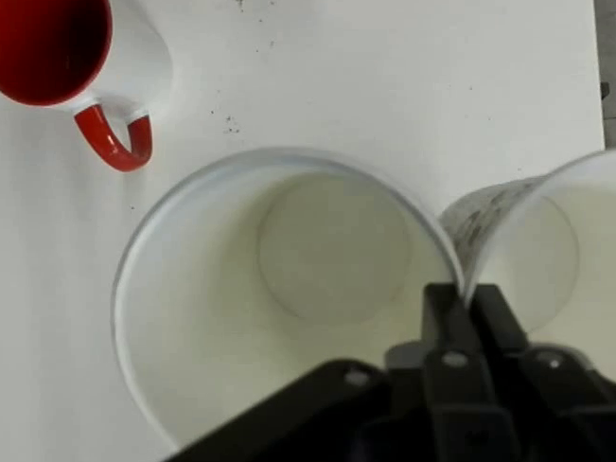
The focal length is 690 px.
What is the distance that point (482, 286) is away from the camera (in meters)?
0.16

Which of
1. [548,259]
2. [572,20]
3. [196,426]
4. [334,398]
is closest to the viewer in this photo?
[334,398]

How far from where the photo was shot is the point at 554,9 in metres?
0.47

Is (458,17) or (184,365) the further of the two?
(458,17)

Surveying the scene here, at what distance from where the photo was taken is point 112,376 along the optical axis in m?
0.53

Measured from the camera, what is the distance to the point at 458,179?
1.574 ft

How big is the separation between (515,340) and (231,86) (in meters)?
0.41

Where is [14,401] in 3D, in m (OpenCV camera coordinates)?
(-0.227, 0.133, 0.542)

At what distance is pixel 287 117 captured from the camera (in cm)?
50.7

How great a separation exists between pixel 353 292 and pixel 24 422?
38.5 cm

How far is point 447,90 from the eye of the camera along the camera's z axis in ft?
1.59

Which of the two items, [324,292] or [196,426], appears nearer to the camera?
[196,426]

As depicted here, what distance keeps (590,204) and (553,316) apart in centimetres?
4.6

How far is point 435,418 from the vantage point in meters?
0.10

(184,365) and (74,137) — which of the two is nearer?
(184,365)

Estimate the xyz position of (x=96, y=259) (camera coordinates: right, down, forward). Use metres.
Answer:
(-0.160, 0.022, 0.533)

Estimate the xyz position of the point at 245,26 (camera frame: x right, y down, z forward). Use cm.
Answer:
(-4.5, -14.8, 51.6)

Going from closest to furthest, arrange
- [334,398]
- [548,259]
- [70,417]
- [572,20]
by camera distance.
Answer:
[334,398], [548,259], [572,20], [70,417]

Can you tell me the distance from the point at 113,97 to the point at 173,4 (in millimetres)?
129

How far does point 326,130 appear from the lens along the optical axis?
50.0 centimetres

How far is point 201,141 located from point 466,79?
0.20 m

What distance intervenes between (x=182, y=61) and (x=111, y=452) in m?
0.30

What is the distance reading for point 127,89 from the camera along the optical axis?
442 millimetres
